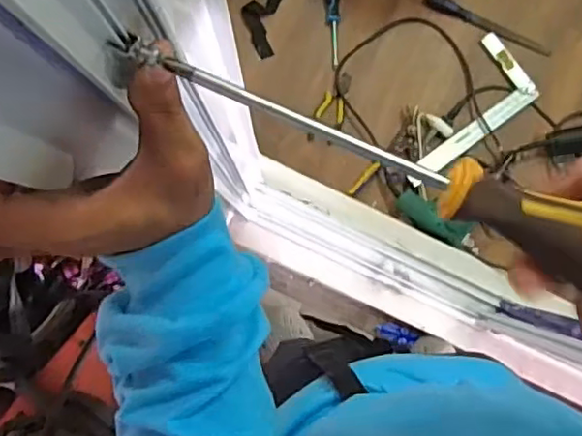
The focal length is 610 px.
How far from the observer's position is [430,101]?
4.354 feet

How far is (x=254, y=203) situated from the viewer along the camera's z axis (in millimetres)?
1250

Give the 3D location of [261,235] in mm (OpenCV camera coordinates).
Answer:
(-58, 34, 1277)

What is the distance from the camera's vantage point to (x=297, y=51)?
1.34 metres

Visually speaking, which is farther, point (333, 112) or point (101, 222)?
point (333, 112)

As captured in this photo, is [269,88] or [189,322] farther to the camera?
[269,88]

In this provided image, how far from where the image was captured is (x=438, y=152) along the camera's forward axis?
132.3cm

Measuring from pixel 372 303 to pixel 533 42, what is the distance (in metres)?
0.70

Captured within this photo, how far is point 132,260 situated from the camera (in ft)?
1.03

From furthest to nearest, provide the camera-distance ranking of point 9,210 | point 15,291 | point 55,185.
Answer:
point 15,291, point 55,185, point 9,210

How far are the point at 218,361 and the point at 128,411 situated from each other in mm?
53

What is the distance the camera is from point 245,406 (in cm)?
33.7

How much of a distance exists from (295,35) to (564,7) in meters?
0.62

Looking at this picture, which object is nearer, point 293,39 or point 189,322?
point 189,322

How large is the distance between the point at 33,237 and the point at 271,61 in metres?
1.13

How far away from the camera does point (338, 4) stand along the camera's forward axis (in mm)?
1348

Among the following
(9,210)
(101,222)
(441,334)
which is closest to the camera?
(9,210)

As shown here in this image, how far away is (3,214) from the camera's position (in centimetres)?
24.9

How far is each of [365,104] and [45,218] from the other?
3.692 ft

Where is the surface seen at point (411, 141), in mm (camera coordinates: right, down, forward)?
(265, -169, 1326)

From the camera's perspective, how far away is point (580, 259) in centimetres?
23.4

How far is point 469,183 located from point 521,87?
3.987 ft

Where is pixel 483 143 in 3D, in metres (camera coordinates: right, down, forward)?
(0.426, -0.166, 1.324)
